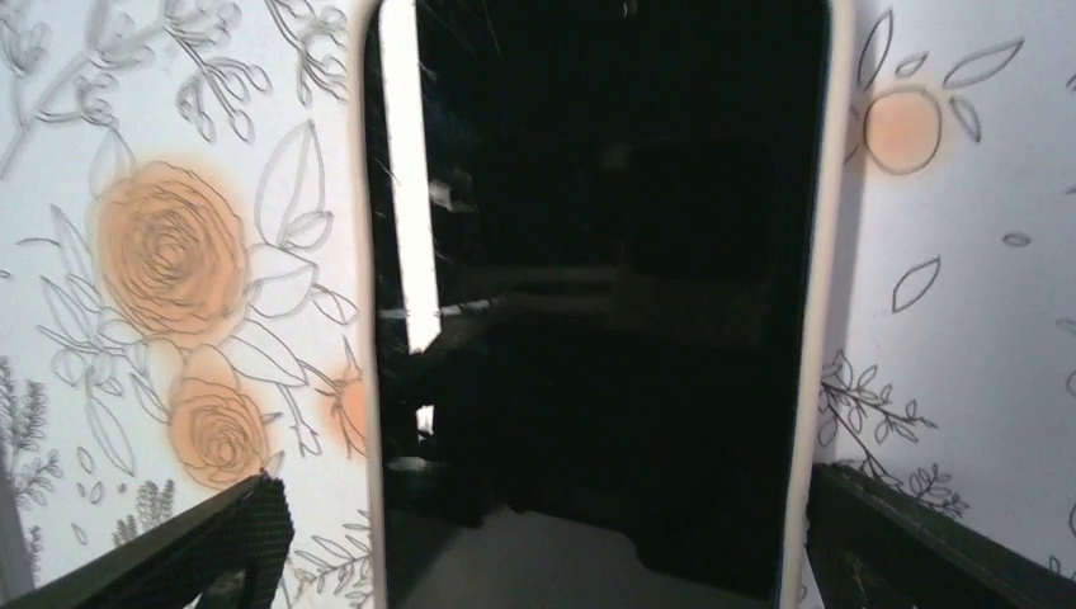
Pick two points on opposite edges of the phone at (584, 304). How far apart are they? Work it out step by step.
Real size: about 7.6 cm
Endpoints: (367, 304), (826, 304)
Size in pixels = 826 - 367 = 459 px
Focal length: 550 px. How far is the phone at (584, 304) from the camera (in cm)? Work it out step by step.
Depth = focal length * real size / size in pixels = 550 * 7.6 / 459 = 9.1 cm
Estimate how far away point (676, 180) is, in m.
0.082
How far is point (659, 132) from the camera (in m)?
0.082
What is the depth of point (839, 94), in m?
0.075
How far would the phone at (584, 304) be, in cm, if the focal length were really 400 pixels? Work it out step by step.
Depth = focal length * real size / size in pixels = 400 * 7.6 / 459 = 6.6 cm
